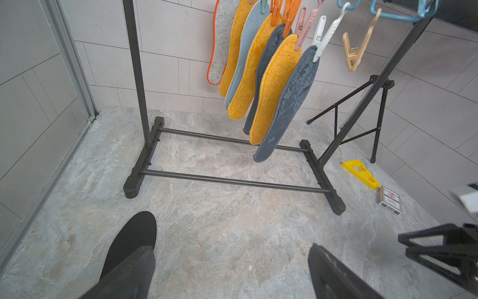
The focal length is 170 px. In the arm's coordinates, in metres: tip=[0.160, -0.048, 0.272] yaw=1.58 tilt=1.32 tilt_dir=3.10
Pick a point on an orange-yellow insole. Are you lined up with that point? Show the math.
Orange-yellow insole: at (284, 60)
Where the gripper would land if lowered straight down: below the image
Offset right in the image ~ 0.089 m
Offset up in the image ~ 0.299 m
Image right, in the arm's axes = (cos(yaw), sin(yaw)) = (cos(1.58), sin(1.58)) = (-0.009, 1.000)
Image up, in the arm's axes = (-sin(yaw), cos(yaw)) = (-1.000, -0.009)
Move = offset right * image right + offset up * image up = 0.089 * (-0.009, 1.000) + 0.299 * (-1.000, -0.009) = (-0.300, 0.086) m
Goal = tip + move = (0.160, -0.048) + (-0.300, 0.086) = (-0.140, 0.038) m
Length of the move = sqrt((-0.300)**2 + 0.086**2) = 0.312 m
Lined up (within 0.02 m)? 0.312 >= 0.02, so no
